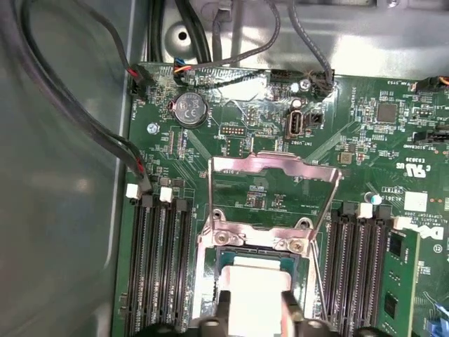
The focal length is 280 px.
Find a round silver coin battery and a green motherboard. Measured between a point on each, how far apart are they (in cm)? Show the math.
Round silver coin battery: pixel (190, 107), depth ≈ 17.0 cm
Green motherboard: pixel (379, 140), depth ≈ 17.5 cm
Gap across the image ≈ 12.0 cm
Depth gap = 17.5 - 17.0 = 0.5 cm
Distance = sqrt(gap across the image^2 + depth gap^2) = sqrt(12.0^2 + 0.5^2) = 12.0 cm
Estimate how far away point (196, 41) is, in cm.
17.7
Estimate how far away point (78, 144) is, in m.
0.145
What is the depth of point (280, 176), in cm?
17.7
